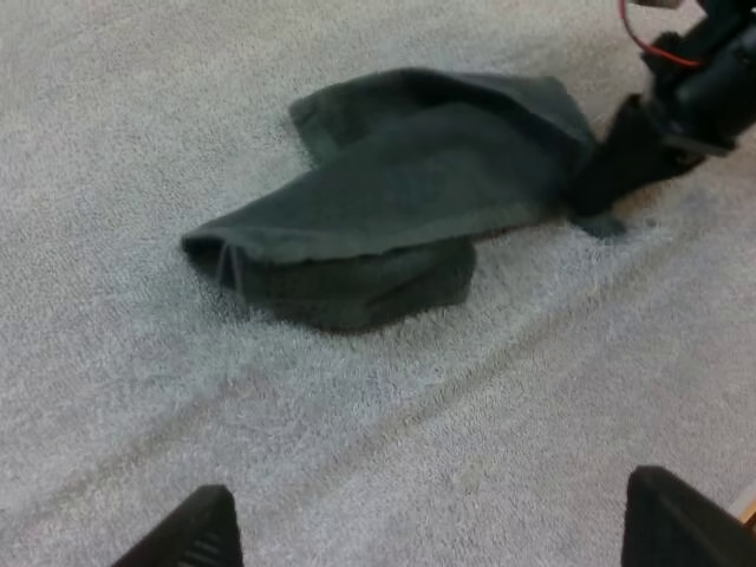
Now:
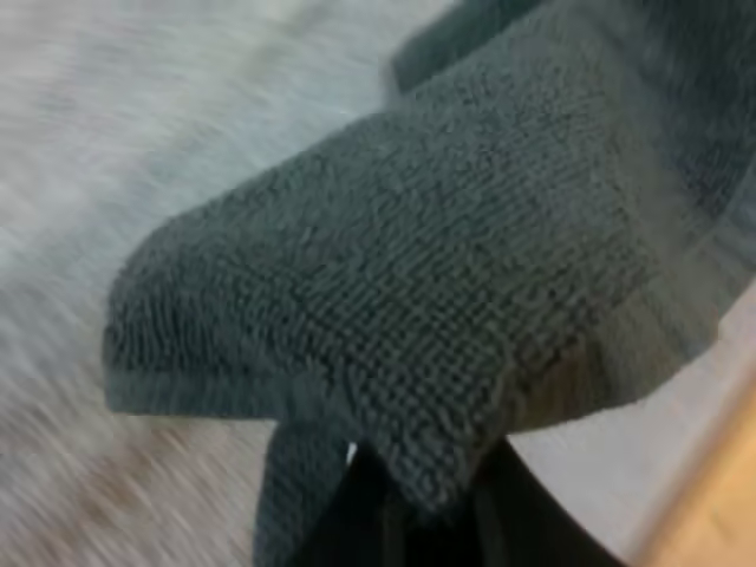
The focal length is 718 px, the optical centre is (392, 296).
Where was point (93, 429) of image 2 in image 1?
[296, 414]
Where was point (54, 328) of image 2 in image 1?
[281, 349]
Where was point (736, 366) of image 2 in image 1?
[733, 446]
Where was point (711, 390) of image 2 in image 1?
[714, 459]
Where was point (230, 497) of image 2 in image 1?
[376, 473]
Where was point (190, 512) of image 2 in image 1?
[350, 477]
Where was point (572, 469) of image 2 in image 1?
[610, 497]
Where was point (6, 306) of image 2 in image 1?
[255, 332]
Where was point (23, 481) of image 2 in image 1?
[250, 439]
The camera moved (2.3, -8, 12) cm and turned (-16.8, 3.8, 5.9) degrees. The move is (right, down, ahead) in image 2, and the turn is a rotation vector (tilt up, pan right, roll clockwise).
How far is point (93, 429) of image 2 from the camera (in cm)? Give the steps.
Same point in image 1: (296, 414)
Lens distortion: small
Without the rotation = (296, 414) rotated by (16.8, -3.8, -5.9) degrees = (249, 214)
Shift in y = 214 - 429 = -215 px
Pixels from centre = 214 - 296 = -82 px
Depth = (focal length * move down - pixels from centre * move ahead) / shift = (718 * (-8) - (-82) * 12) / (-215) = (-5744 - (-984)) / (-215) = -4760 / (-215) = 22.1 cm
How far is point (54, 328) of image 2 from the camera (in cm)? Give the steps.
Same point in image 1: (281, 349)
Lens distortion: small
Without the rotation = (281, 349) rotated by (16.8, -3.8, -5.9) degrees = (224, 150)
Shift in y = 150 - 328 = -178 px
Pixels from centre = 150 - 296 = -146 px
Depth = (focal length * move down - pixels from centre * move ahead) / shift = (718 * (-8) - (-146) * 12) / (-178) = (-5744 - (-1752)) / (-178) = -3992 / (-178) = 22.4 cm
